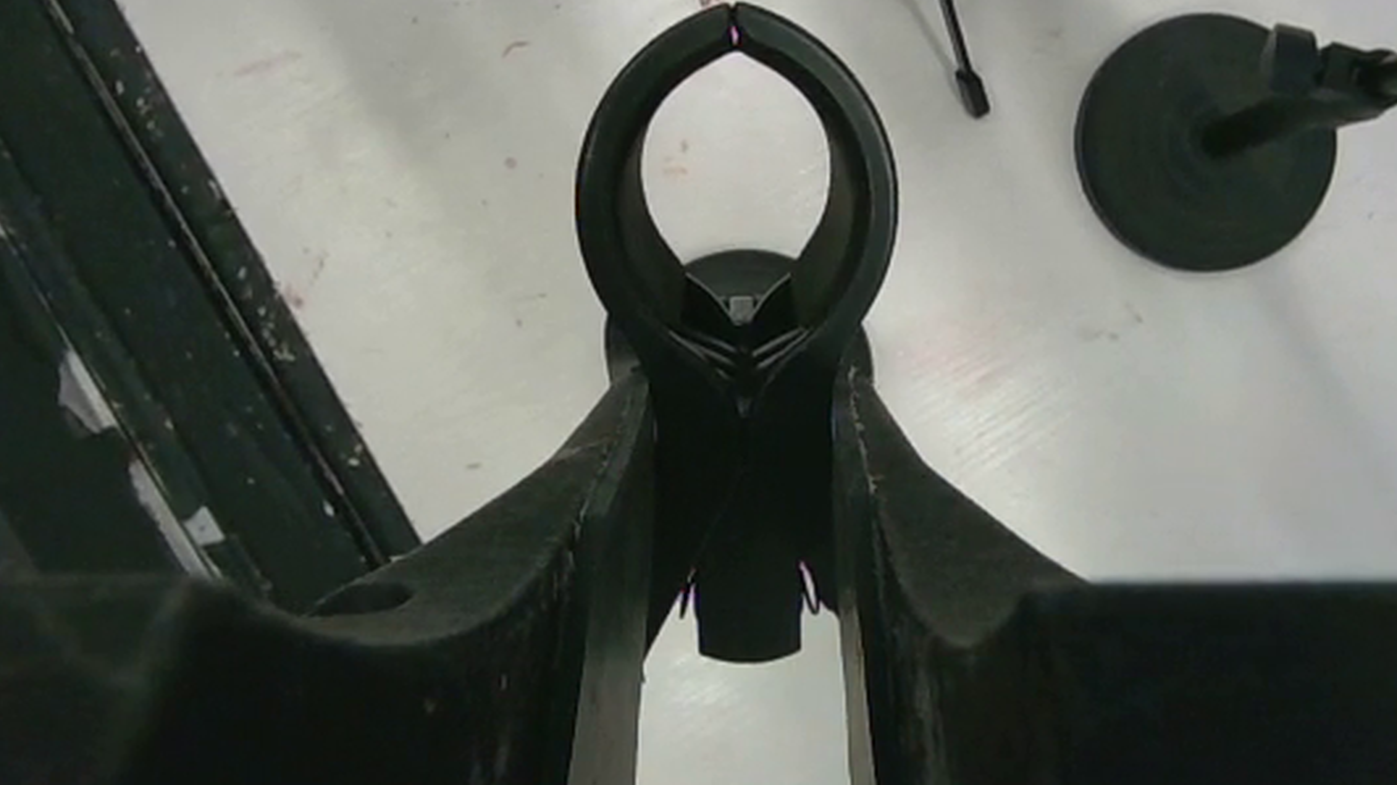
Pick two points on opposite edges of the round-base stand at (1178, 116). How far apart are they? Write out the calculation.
Real size ≈ 11.3 cm
Opposite edges: (1128, 43), (1271, 253)
Size in pixels = √((1271 − 1128)² + (253 − 43)²) = 254 px
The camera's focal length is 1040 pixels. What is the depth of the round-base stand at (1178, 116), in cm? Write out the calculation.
Distance from the camera = focal length × real size ÷ size in pixels = 1040 × 11.3 ÷ 254 = 46.3 cm
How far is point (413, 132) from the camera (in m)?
0.458
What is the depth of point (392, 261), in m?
0.457
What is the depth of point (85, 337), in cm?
45.3
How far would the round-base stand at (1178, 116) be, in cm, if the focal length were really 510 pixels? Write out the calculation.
Distance from the camera = focal length × real size ÷ size in pixels = 510 × 11.3 ÷ 254 = 22.7 cm
